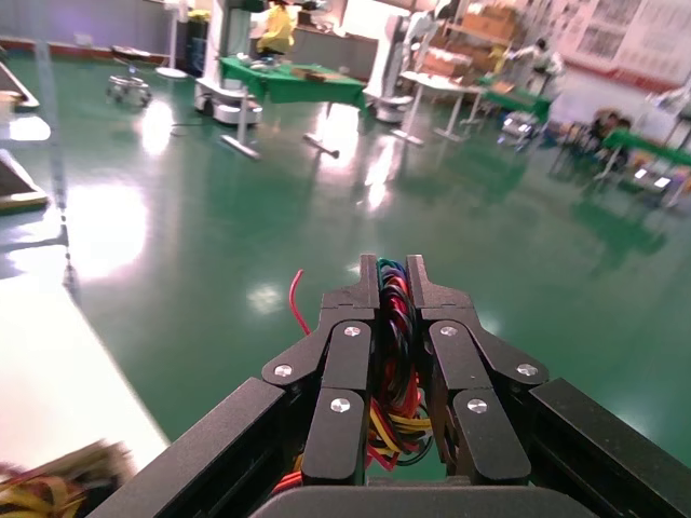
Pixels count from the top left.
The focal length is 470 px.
> Which object lies further away from the lens, pixel x=160, y=271 or pixel x=683, y=295?
Pixel x=683, y=295.
> Estimate how far from the lens pixel x=322, y=25 is. Report lengths in metres.
5.90 metres.
> What's the as-the-crow-flies distance from pixel x=683, y=295 to pixel x=203, y=49 (metres)?
4.66 metres.
> Depth estimate for pixel x=614, y=96, please. Report lengths in metres.
5.41 metres.
